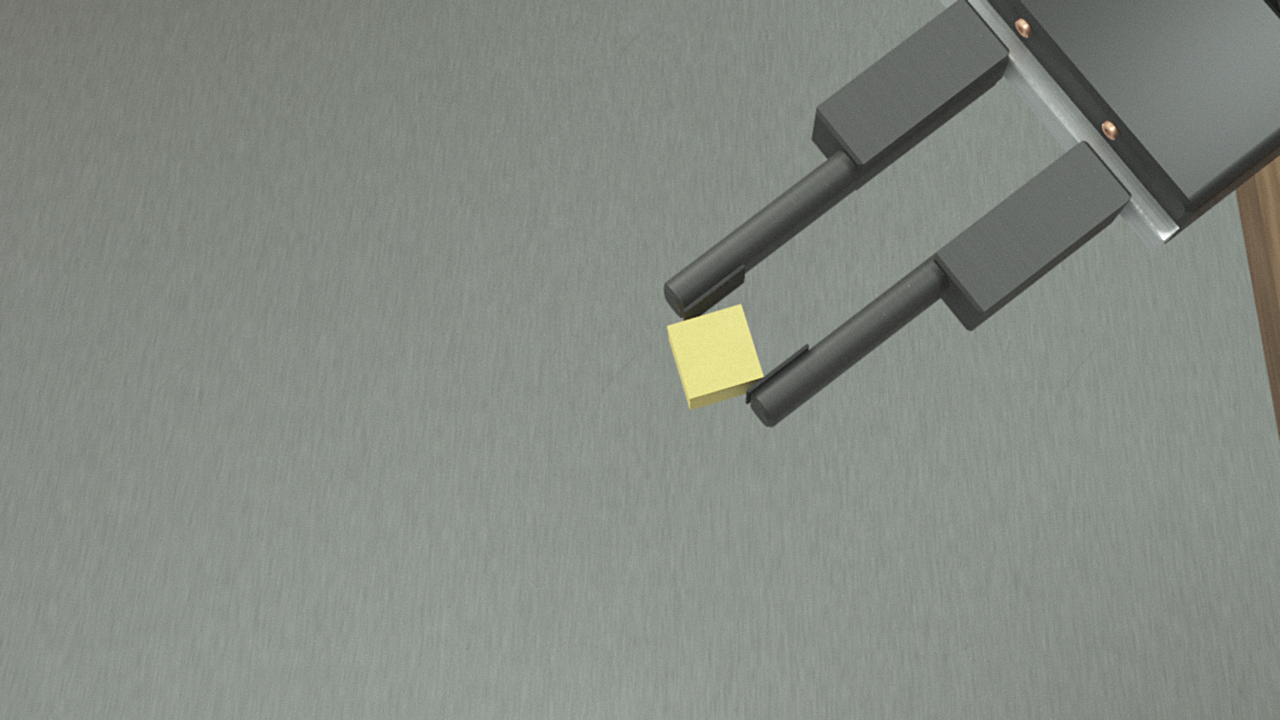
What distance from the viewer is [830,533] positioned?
1604mm

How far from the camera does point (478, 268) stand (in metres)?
1.775

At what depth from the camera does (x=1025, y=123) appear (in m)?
1.831

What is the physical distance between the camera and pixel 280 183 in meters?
1.844

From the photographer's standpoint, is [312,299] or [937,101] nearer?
[937,101]

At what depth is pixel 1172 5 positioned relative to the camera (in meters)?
0.512

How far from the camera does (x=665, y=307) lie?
5.705ft

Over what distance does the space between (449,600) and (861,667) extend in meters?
0.322

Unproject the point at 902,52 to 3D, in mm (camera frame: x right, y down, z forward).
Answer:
(67, -78, 520)

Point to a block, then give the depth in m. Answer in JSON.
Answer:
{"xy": [715, 356], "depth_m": 0.511}

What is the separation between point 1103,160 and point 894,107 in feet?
0.180

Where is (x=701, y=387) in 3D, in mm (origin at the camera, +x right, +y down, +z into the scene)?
(15, 7, 510)

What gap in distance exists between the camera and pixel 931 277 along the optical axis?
0.513 meters

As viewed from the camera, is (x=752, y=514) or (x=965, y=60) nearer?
(x=965, y=60)

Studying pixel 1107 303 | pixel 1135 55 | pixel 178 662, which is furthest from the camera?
pixel 1107 303

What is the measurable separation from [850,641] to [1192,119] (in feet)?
3.537

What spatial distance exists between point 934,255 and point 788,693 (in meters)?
1.049

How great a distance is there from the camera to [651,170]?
1.826 meters
